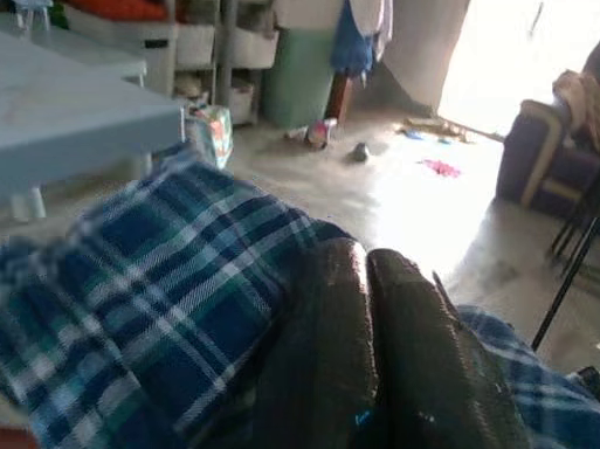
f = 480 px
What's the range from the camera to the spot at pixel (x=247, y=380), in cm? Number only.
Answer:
8.4
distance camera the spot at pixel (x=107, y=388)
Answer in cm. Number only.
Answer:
8.0
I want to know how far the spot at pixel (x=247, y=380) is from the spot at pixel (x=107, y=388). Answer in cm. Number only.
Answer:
2.3
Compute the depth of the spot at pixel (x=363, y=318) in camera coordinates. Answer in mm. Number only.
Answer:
65
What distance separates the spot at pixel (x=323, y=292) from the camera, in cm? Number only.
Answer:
6.9
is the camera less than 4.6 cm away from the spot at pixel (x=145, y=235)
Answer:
No
